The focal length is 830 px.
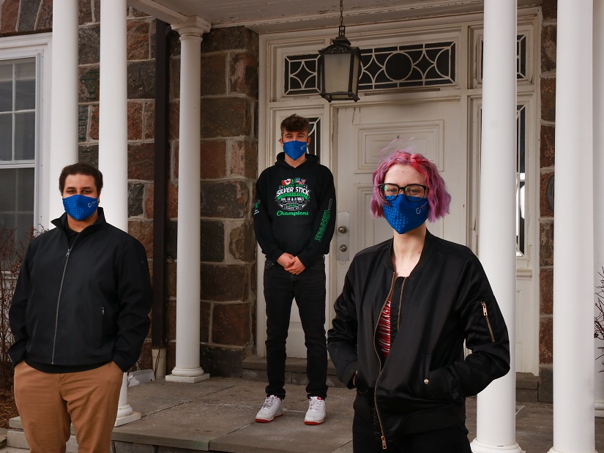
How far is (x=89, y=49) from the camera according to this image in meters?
7.46

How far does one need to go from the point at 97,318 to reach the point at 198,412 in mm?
2099

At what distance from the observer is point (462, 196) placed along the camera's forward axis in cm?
641

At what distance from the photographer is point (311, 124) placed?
693cm

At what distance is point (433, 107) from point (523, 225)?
1.15 metres

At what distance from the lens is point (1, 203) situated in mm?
7741

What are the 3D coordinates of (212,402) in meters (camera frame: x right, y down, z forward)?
(-0.63, 1.25, 5.87)

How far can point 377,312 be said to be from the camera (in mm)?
2568

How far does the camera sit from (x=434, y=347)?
2461mm

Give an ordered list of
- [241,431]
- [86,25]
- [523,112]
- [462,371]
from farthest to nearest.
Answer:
1. [86,25]
2. [523,112]
3. [241,431]
4. [462,371]

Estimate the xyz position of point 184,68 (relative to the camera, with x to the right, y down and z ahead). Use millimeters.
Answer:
(-965, -1303, 6811)

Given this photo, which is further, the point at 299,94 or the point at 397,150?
the point at 299,94

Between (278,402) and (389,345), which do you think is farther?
(278,402)

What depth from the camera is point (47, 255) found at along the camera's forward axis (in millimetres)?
3752

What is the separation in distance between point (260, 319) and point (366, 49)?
7.88ft

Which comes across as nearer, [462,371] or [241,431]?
[462,371]

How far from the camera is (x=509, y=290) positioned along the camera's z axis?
4333mm

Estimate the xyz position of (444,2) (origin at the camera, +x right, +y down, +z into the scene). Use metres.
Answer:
(1.06, -1.67, 6.20)

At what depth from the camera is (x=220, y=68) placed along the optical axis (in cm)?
697

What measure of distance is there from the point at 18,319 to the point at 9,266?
381cm

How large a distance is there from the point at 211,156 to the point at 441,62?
6.64 ft

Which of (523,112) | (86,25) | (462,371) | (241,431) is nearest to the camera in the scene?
(462,371)

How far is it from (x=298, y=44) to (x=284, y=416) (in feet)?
10.4
